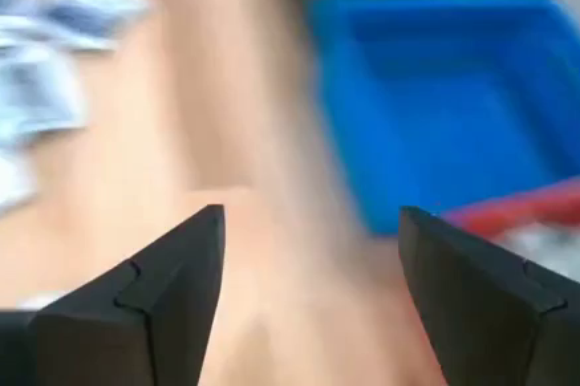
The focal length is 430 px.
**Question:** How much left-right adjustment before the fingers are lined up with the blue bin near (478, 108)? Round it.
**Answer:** Right 12 cm.

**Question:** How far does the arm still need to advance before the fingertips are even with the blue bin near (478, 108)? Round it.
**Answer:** 17 cm.

